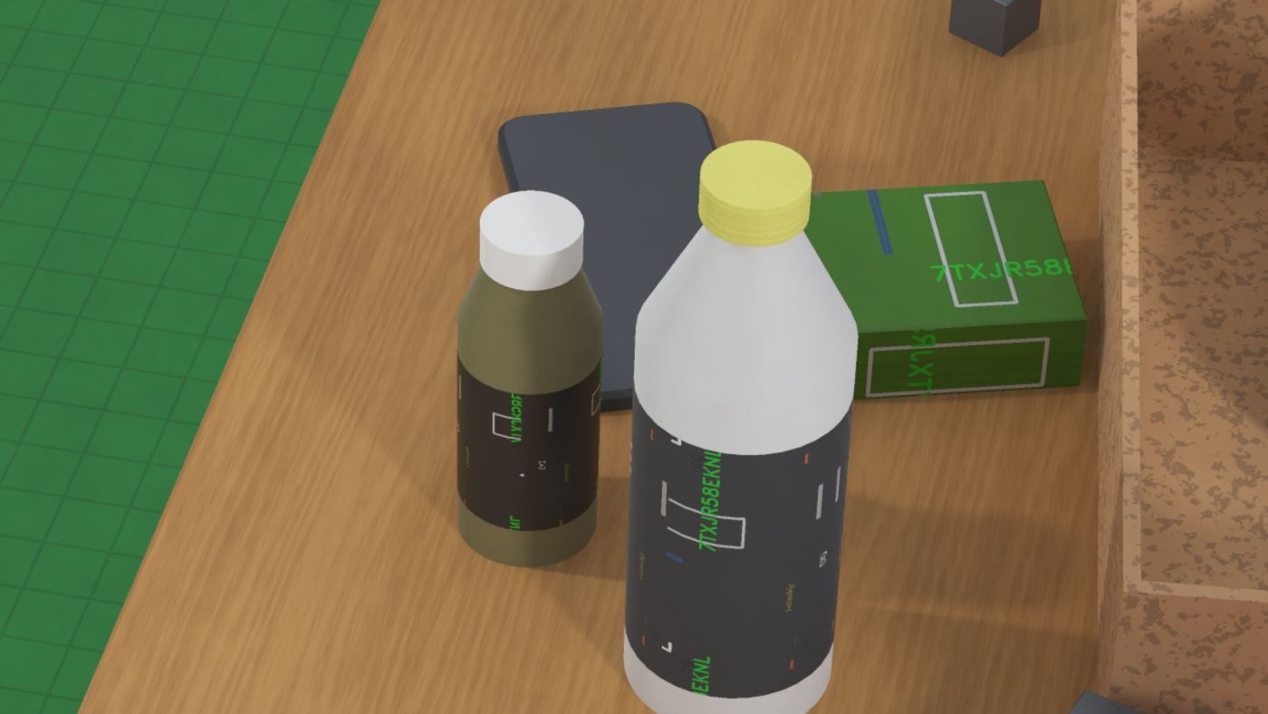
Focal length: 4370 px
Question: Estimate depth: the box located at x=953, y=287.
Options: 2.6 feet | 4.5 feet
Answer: 4.5 feet

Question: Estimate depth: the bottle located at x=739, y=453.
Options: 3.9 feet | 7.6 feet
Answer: 3.9 feet

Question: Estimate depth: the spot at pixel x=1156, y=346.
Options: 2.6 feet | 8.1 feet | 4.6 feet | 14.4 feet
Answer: 4.6 feet

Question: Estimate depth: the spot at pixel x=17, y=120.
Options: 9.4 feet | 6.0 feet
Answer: 9.4 feet

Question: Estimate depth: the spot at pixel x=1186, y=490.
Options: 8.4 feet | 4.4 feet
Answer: 4.4 feet

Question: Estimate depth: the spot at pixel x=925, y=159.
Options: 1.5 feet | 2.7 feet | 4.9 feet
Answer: 4.9 feet

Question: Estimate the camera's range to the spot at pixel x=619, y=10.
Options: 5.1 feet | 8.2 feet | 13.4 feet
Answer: 5.1 feet

